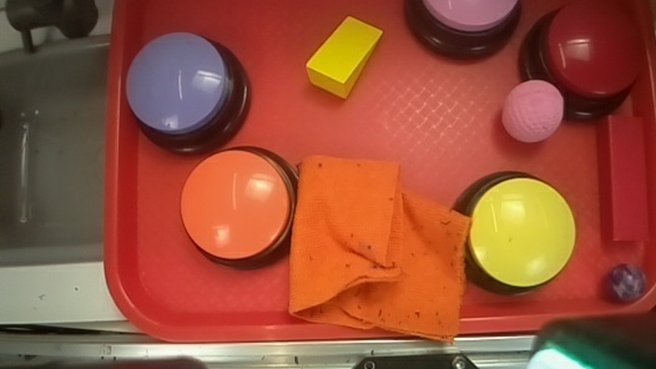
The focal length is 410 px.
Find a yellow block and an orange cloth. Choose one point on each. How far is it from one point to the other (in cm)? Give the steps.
Yellow block: pixel (343, 55), depth ≈ 28.5 cm
Orange cloth: pixel (368, 251), depth ≈ 26.2 cm
Offset in the image plane ≈ 13.7 cm
Depth offset = 28.5 - 26.2 = 2.3 cm
Straight-line distance = √(offset in the image plane² + depth offset²) = √(13.7² + 2.3²) = 13.9 cm
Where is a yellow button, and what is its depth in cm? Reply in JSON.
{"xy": [520, 230], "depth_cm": 26.8}
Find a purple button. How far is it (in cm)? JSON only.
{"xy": [181, 86], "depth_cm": 27.0}
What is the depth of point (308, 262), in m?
0.265
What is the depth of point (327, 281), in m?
0.262
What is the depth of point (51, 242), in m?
0.296
